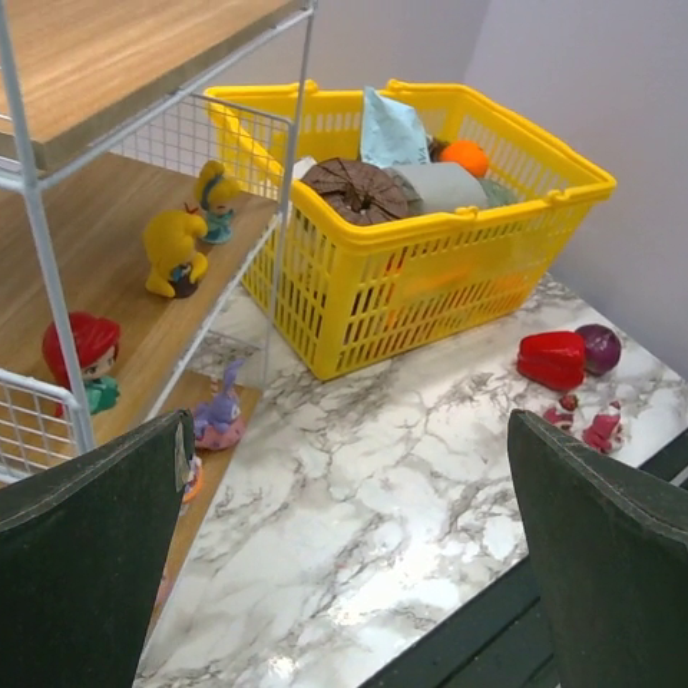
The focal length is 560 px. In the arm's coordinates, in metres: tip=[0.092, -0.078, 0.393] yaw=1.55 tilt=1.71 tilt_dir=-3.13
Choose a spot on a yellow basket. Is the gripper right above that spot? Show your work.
Yellow basket: pixel (366, 294)
Spot straight below the gripper: below the image
Gap right in the image ≈ 0.048 m
Gap up in the image ≈ 0.373 m
Image right, in the arm's axes = (cos(yaw), sin(yaw)) = (cos(1.55), sin(1.55)) = (0.021, 1.000)
Image up, in the arm's axes = (-sin(yaw), cos(yaw)) = (-1.000, 0.021)
Move = gap right · image right + gap up · image up = 0.048 · (0.021, 1.000) + 0.373 · (-1.000, 0.021) = (-0.372, 0.056) m
New position = tip + move = (0.092, -0.078) + (-0.372, 0.056) = (-0.280, -0.022) m
Length of the move = √((-0.372)² + 0.056²) = 0.376 m
Lined up (within 0.02 m)? 0.376 ≥ 0.02, so no
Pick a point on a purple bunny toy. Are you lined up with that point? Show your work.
Purple bunny toy: pixel (220, 426)
Spot straight below the gripper: below the image
Gap right in the image ≈ -0.074 m
Gap up in the image ≈ 0.256 m
Image right, in the arm's axes = (cos(yaw), sin(yaw)) = (cos(1.55), sin(1.55)) = (0.021, 1.000)
Image up, in the arm's axes = (-sin(yaw), cos(yaw)) = (-1.000, 0.021)
Move = gap right · image right + gap up · image up = -0.074 · (0.021, 1.000) + 0.256 · (-1.000, 0.021) = (-0.258, -0.069) m
New position = tip + move = (0.092, -0.078) + (-0.258, -0.069) = (-0.166, -0.147) m
Length of the move = √((-0.258)² + (-0.069)²) = 0.267 m
Lined up (within 0.02 m)? 0.267 ≥ 0.02, so no
